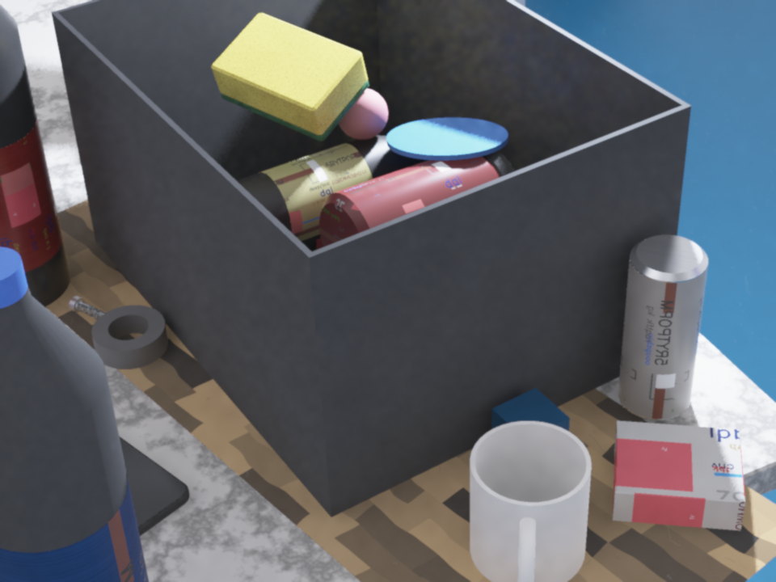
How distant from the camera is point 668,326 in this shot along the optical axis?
0.983 metres

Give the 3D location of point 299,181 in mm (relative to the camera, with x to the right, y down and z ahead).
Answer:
(-67, -83, 1077)

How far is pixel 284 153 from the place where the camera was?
4.297 ft

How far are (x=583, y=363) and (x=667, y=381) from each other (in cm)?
6.6

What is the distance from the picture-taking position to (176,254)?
1.061 m

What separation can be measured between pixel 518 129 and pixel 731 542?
0.384m

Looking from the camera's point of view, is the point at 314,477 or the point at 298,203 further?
the point at 298,203

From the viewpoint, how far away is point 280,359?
95.0 centimetres

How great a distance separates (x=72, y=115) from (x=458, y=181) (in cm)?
34.3

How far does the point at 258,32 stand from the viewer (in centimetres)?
110.0

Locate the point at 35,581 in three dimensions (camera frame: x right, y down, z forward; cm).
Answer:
(-18.9, 15.6, 76.6)

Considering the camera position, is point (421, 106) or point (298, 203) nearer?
point (298, 203)

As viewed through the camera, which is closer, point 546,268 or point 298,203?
point 546,268

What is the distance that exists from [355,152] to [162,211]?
15.8cm

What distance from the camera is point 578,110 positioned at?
3.523 ft

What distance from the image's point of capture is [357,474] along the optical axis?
96.8 cm

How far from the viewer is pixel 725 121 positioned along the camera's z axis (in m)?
2.893
